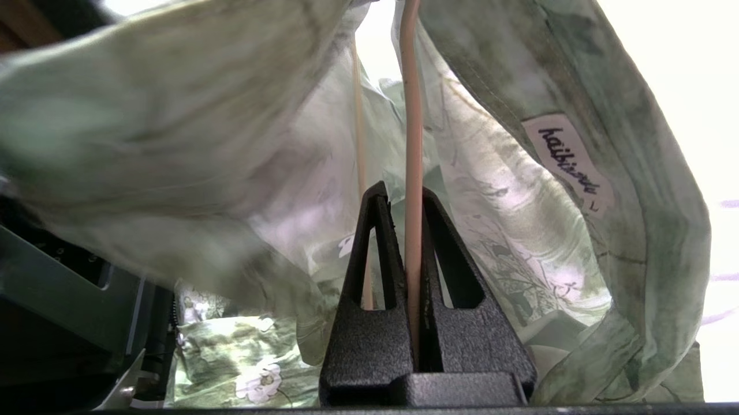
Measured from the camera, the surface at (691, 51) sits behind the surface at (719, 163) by 0.08 m.
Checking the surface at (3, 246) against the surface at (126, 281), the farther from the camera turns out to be the surface at (126, 281).
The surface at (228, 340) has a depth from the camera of 0.35 m.
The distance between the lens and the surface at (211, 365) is 0.34 m.
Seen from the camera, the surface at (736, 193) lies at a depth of 0.33 m.
